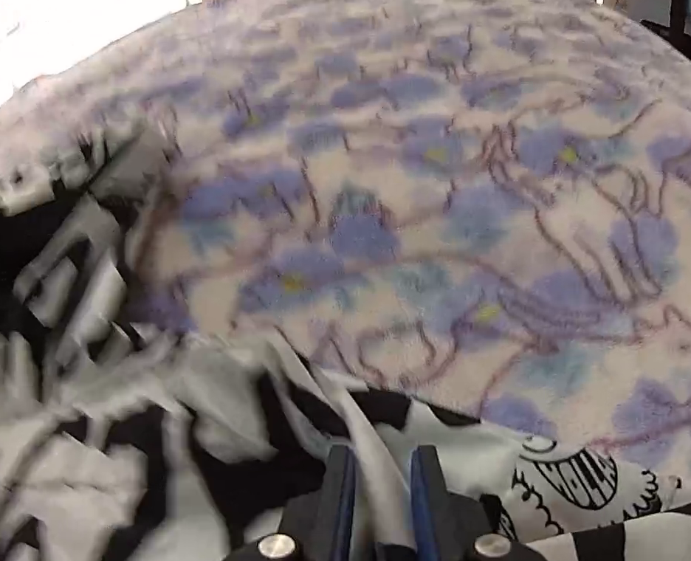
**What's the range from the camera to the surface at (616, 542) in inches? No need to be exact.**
It's roughly 4 inches from the lens.

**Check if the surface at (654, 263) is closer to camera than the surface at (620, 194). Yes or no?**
Yes.

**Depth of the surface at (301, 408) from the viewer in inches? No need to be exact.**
The depth is 6 inches.

